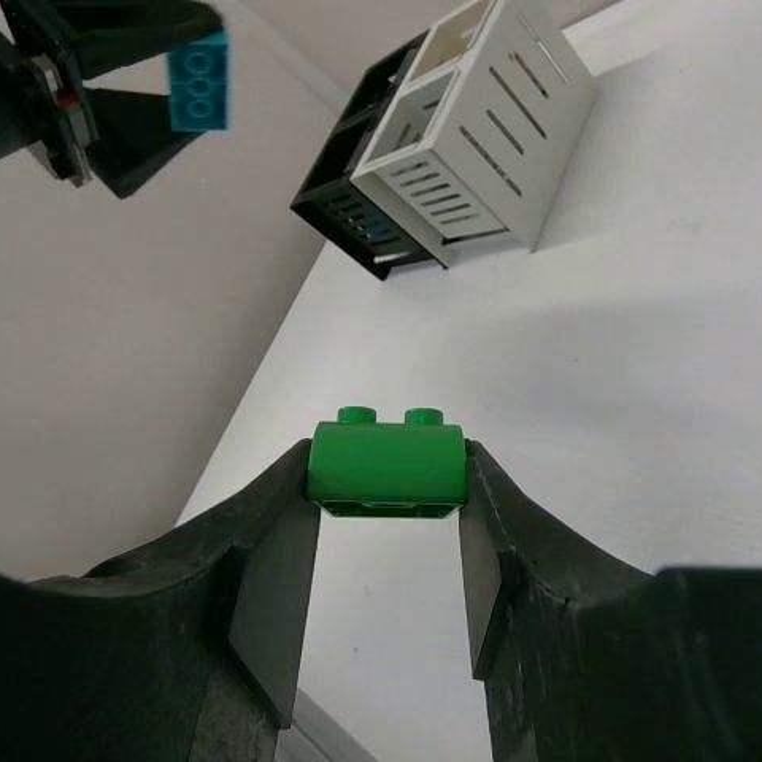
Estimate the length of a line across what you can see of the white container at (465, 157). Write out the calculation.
Real size ~ 16.1 cm
Edges: (401, 82), (564, 171)
Size in the image = sqrt((564 - 401)**2 + (171 - 82)**2) = 186 px
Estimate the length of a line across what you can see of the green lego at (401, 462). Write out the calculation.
Real size ~ 3.1 cm
Edges: (311, 460), (466, 464)
Size in the image = sqrt((466 - 311)**2 + (464 - 460)**2) = 155 px
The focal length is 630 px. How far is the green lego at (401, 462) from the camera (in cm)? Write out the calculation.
Distance = focal length * real size / size in the image = 630 * 3.1 / 155 = 12.6 cm
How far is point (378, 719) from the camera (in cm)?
38.6
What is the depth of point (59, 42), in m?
0.27
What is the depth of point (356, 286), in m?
0.72
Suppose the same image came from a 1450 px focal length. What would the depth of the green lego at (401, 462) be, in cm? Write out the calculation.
Distance = focal length * real size / size in the image = 1450 * 3.1 / 155 = 29.0 cm
